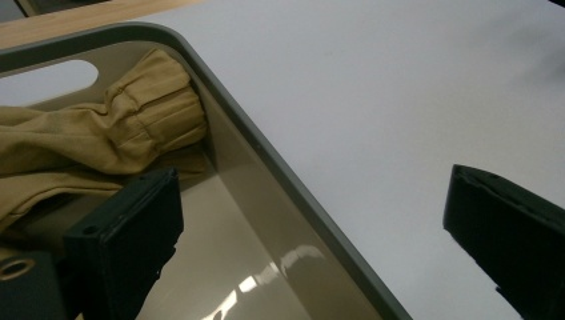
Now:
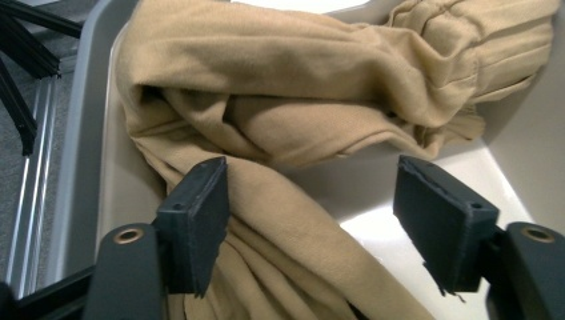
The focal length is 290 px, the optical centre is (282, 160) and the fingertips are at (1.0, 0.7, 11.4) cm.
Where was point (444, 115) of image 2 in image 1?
[139, 163]
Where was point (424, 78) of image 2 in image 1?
[105, 141]
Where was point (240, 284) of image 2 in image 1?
out of view
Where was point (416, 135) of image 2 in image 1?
[120, 181]
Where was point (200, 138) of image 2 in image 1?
out of view
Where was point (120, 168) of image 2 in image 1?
out of view
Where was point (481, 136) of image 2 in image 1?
[212, 167]
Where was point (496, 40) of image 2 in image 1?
[151, 108]
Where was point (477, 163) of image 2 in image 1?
[211, 187]
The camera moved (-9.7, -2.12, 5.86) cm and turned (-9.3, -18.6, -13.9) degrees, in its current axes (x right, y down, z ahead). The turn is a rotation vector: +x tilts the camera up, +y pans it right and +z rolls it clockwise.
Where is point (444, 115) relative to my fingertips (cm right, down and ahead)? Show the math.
Match in image 1: (139, 163)
Lens distortion: small
Without the rotation = (139, 163) rotated by (9.3, 18.6, 13.9) degrees = (249, 96)
Parallax in x = 249 − 444 = -195 px
Pixels from centre = 249 − 282 = -33 px
Depth = (focal length × move right − pixels from centre × move ahead) / parallax = (290 × (-9.7) − (-33) × 5.86) / (-195) = (-2813 − (-193.38)) / (-195) = -2619.62 / (-195) = 13.4 cm
Right of the camera = (x − centre x) × depth / focal length = (444 − 282) × 13.4 / 290 = 7.5 cm
Down from the camera = (y − centre y) × depth / focal length = (115 − 160) × 13.4 / 290 = -2.1 cm
From the fingertips = (right, down, depth) − fingertips = (7.5, -2.1, 13.4) − (1.0, 0.7, 11.4) = (6.5, -2.8, 2.0) cm
Between the fingers? no
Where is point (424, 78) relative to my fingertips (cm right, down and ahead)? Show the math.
Match in image 1: (105, 141)
Lens distortion: small
Without the rotation = (105, 141) rotated by (9.3, 18.6, 13.9) degrees = (226, 70)
Parallax in x = 226 − 424 = -198 px
Pixels from centre = 226 − 282 = -56 px
Depth = (focal length × move right − pixels from centre × move ahead) / parallax = (290 × (-9.7) − (-56) × 5.86) / (-198) = (-2813 − (-328.16)) / (-198) = -2484.84 / (-198) = 12.5 cm
Right of the camera = (x − centre x) × depth / focal length = (424 − 282) × 12.5 / 290 = 6.1 cm
Down from the camera = (y − centre y) × depth / focal length = (78 − 160) × 12.5 / 290 = -3.5 cm
From the fingertips = (right, down, depth) − fingertips = (6.1, -3.5, 12.5) − (1.0, 0.7, 11.4) = (5.1, -4.2, 1.1) cm
Between the fingers? no
